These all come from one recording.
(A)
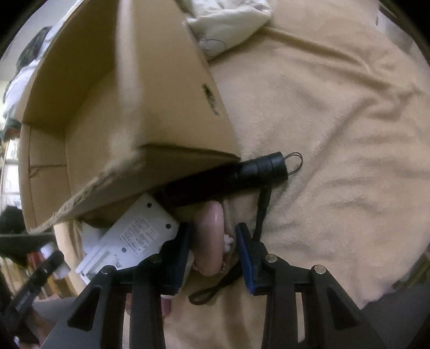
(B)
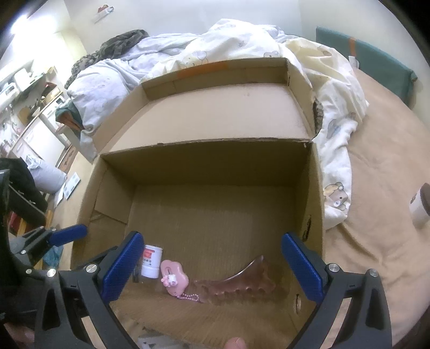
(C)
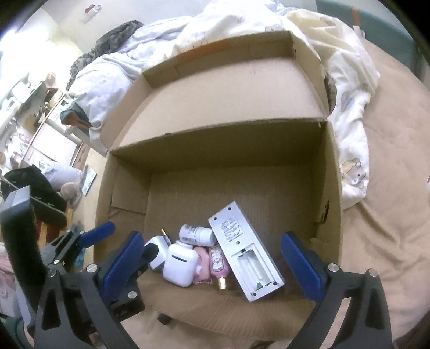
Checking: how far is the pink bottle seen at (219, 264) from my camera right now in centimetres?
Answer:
18.8 cm
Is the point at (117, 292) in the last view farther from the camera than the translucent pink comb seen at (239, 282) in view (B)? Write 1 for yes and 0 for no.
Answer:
0
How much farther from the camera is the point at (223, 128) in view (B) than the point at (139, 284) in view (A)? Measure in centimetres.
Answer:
10.6 cm
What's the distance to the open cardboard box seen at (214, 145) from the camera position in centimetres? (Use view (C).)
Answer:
17.9 cm
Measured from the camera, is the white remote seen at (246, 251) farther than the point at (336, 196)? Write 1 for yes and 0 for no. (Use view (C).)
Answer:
1
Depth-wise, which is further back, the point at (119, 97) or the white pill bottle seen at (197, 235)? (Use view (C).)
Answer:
The point at (119, 97)
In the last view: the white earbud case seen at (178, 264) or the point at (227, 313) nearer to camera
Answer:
The point at (227, 313)
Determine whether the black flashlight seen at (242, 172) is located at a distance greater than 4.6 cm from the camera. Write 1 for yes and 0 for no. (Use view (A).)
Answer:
1
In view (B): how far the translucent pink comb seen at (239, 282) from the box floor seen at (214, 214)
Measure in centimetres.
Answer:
9.9 cm
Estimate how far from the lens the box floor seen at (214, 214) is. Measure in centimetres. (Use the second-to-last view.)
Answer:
23.3 cm
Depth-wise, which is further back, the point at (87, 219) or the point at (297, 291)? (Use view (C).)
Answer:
The point at (87, 219)
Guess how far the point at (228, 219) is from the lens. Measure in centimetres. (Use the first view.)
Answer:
10.7 cm
